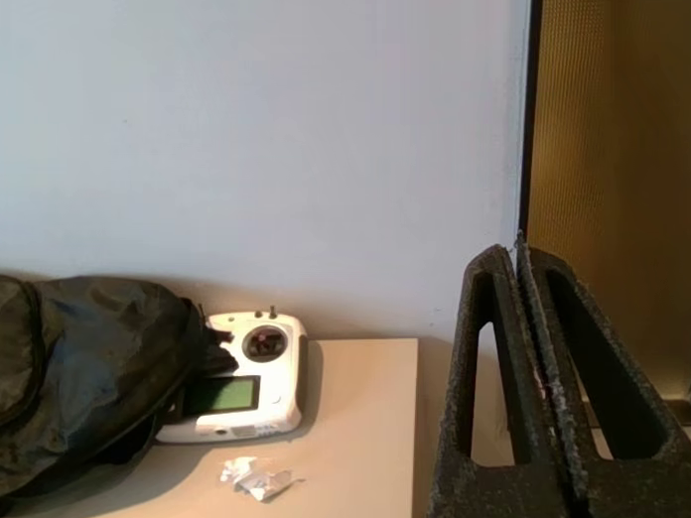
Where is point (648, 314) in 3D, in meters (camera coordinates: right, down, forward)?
(0.407, 0.073, 0.806)

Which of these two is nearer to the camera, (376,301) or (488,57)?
(488,57)

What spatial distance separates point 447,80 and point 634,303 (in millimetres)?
407

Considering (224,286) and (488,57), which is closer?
(488,57)

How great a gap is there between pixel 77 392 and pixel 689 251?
711 mm

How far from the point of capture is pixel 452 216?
708mm

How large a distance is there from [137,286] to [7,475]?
235 mm

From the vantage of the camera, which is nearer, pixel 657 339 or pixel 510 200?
pixel 510 200

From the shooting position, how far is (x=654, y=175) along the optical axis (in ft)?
2.143

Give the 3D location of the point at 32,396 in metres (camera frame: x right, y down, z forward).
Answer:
(-0.336, 0.151, 0.738)

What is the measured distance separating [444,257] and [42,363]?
470 millimetres

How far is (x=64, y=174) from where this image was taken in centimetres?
73.1

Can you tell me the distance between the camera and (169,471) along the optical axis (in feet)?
2.393

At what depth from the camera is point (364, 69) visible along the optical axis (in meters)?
0.606

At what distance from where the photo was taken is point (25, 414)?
2.402 feet

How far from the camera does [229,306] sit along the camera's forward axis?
84.0 cm

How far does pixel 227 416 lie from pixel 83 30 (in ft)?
1.345

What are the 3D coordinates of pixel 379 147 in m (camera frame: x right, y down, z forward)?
(0.038, -0.113, 0.660)

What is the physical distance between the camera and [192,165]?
27.63 inches

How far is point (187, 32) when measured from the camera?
60.4cm

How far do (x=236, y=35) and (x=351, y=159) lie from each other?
6.28 inches
